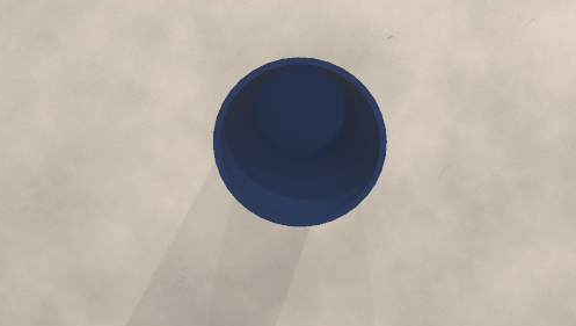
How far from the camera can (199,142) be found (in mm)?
491

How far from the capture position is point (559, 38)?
0.473m

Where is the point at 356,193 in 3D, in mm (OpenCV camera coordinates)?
(32, 14, 402)

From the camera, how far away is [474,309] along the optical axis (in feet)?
1.680

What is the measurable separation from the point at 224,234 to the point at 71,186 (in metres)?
0.090

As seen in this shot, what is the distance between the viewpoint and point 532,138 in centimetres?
48.7

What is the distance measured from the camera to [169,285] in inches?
20.13

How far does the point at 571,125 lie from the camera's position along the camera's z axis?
1.590ft

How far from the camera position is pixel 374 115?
1.278ft

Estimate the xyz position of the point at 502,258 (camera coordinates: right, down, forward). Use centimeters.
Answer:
(12.8, 5.7, 50.4)

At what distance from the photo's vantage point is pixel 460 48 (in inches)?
18.72
